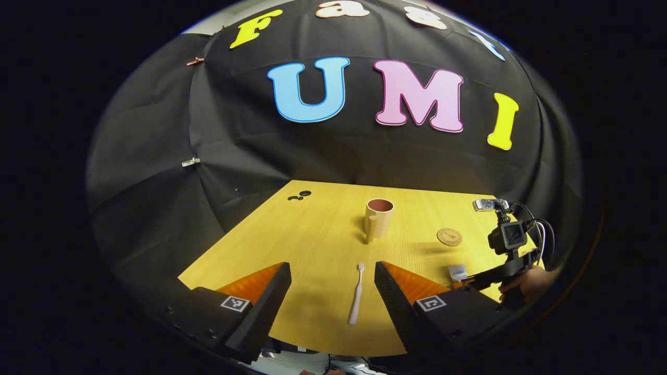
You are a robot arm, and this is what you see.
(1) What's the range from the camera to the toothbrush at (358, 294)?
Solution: 265 millimetres.
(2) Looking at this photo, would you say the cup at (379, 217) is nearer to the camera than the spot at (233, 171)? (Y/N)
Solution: Y.
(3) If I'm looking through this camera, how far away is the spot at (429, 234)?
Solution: 426 millimetres.
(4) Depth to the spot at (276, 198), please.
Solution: 659 millimetres.
